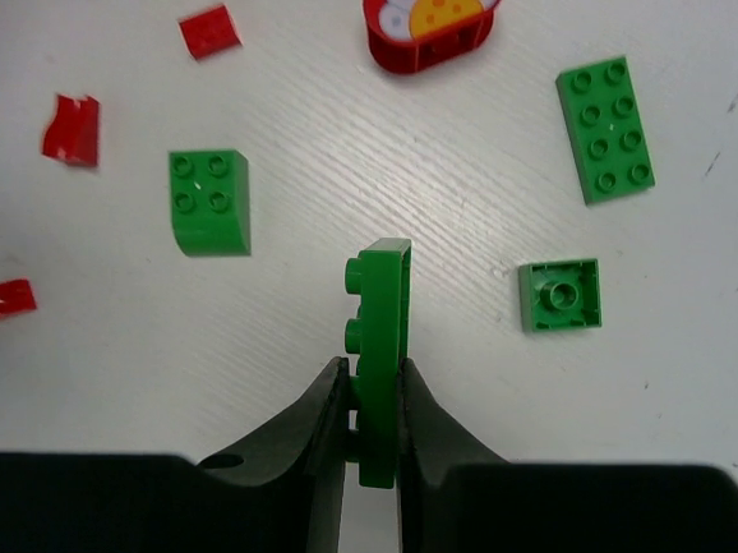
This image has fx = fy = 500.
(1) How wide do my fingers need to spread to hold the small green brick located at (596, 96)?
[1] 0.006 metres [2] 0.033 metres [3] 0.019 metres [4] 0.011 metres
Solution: [2] 0.033 metres
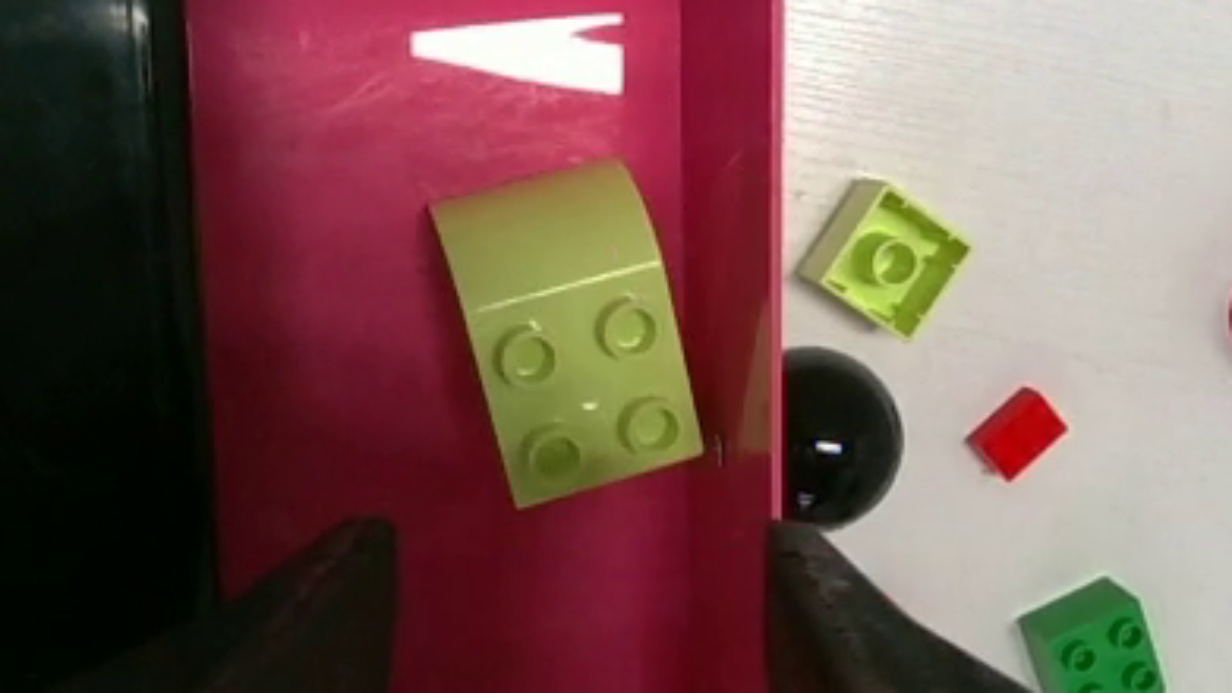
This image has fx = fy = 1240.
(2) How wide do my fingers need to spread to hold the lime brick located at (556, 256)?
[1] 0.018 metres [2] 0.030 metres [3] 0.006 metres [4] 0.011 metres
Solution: [2] 0.030 metres
